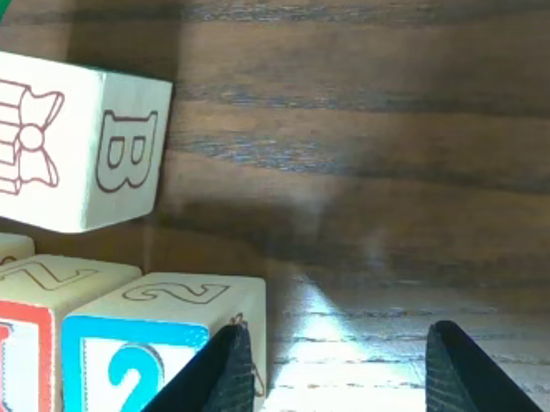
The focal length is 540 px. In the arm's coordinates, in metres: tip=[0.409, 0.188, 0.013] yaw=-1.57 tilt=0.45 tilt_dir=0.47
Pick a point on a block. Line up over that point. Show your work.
Block: pixel (58, 127)
Going straight down, the gripper lands at: (353, 326)
Offset right in the image ≈ -0.047 m
Offset up in the image ≈ 0.042 m
Image right, in the arm's axes = (cos(yaw), sin(yaw)) = (cos(-1.57), sin(-1.57)) = (0.001, -1.000)
Image up, in the arm's axes = (-sin(yaw), cos(yaw)) = (1.000, 0.001)
Move = offset right * image right + offset up * image up = -0.047 * (0.001, -1.000) + 0.042 * (1.000, 0.001) = (0.042, 0.047) m
Target = tip + move = (0.409, 0.188) + (0.042, 0.047) = (0.451, 0.235) m
Length of the move = sqrt(0.042^2 + 0.047^2) = 0.063 m
Lined up to begin with (within 0.02 m)? 0.063 >= 0.02, so no
